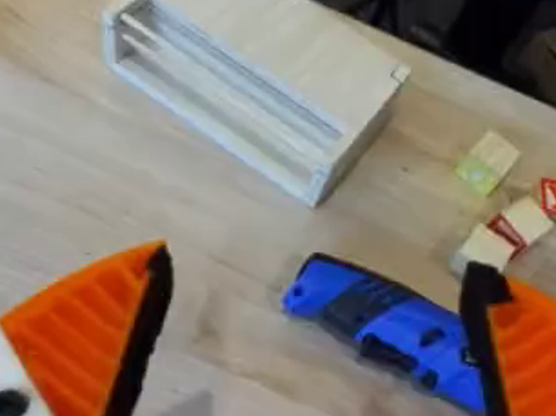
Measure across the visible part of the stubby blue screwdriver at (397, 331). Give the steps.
Real size ≈ 4.9 cm
Edge pixels: (380, 364), (418, 294)
Apparent size = √((418 − 380)² + (364 − 294)²) = 80 px
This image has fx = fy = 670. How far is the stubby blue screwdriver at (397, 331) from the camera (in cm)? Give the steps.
Distance from the camera = focal length × real size ÷ apparent size = 670 × 4.9 ÷ 80 = 41.0 cm
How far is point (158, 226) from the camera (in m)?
0.431
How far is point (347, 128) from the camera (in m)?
0.435
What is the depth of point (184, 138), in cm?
46.6
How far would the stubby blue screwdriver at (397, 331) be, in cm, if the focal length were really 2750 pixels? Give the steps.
Distance from the camera = focal length × real size ÷ apparent size = 2750 × 4.9 ÷ 80 = 168.4 cm
